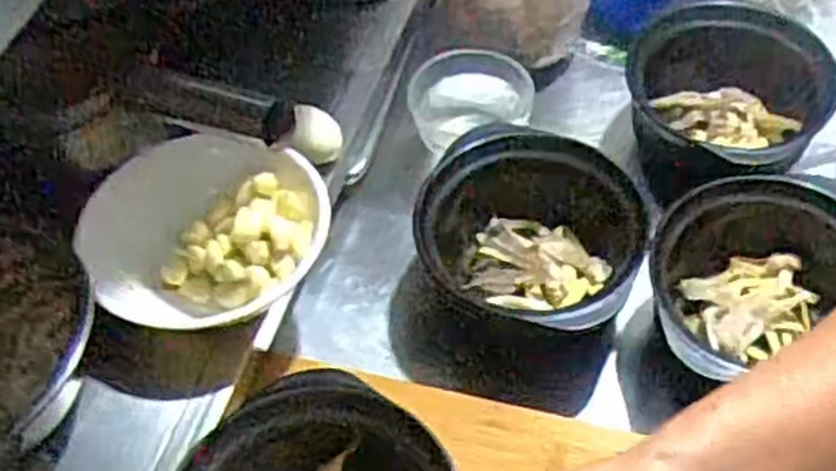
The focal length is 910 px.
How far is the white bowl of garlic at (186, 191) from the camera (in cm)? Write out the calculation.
Endpoints: (73, 234), (329, 234)
Real size ≈ 18.3 cm
Apparent size = 329 - 73 = 256 px
Depth = focal length × real size / apparent size = 910 × 18.3 / 256 = 65.1 cm
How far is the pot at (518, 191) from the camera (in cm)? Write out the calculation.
Endpoints: (412, 228), (651, 228)
Real size ≈ 18.2 cm
Apparent size = 651 - 412 = 239 px
Depth = focal length × real size / apparent size = 910 × 18.2 / 239 = 69.3 cm
